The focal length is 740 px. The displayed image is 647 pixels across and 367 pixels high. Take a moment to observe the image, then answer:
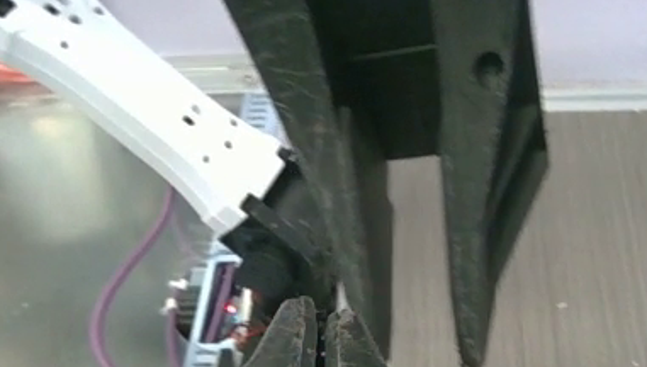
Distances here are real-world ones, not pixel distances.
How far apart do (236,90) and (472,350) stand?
62.3 cm

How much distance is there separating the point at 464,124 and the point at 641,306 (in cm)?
44.3

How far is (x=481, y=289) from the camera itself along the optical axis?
0.636ft

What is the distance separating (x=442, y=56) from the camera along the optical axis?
0.185 meters

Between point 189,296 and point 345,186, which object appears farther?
point 189,296

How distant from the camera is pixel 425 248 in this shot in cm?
62.3

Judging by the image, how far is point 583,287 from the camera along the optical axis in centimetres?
57.9

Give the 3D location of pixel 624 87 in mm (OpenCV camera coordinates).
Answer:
(304, -96, 742)

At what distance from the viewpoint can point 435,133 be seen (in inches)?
9.38

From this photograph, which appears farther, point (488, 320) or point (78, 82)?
point (78, 82)

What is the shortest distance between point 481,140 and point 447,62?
0.071 feet

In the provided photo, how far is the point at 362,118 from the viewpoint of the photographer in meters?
0.222

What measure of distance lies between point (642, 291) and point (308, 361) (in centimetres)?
53.0

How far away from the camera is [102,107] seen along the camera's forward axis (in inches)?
18.49

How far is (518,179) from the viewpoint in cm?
22.8

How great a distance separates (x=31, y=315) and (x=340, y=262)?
502mm

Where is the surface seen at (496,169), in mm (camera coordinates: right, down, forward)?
(47, -4, 200)

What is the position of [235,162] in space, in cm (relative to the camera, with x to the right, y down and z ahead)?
(-5.7, -1.3, 48.0)

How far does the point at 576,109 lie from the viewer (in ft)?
2.330

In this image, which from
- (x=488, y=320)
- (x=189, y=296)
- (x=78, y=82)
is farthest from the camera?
(x=189, y=296)

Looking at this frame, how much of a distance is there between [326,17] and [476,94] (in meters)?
0.046

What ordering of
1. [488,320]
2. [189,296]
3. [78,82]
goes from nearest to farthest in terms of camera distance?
[488,320] < [78,82] < [189,296]
